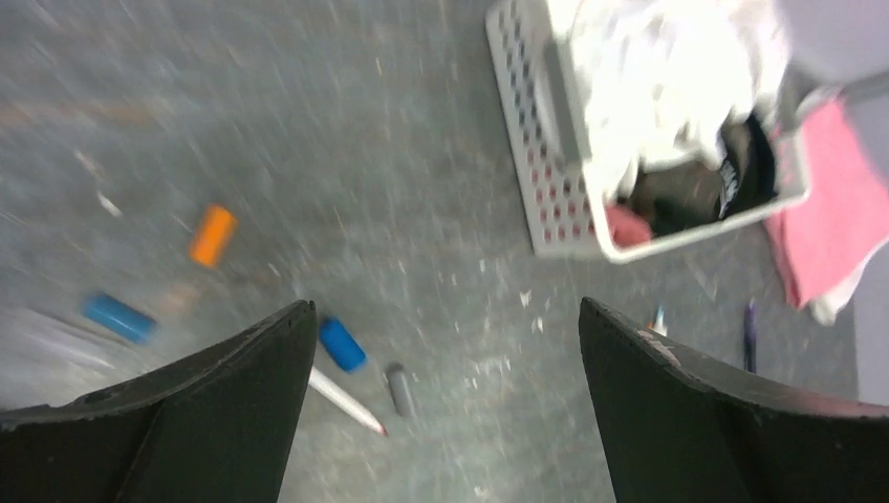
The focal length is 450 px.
Prompt: In the camera's view, which way would the orange cap at column 212, row 235 need to slide to line up with the small grey cap at column 397, row 388: right or left? Format: JSON
Response: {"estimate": "right"}

Prompt: To centre the orange cap at column 212, row 235, which direction would be counterproductive to pan, left or right? Format: JSON
Response: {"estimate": "right"}

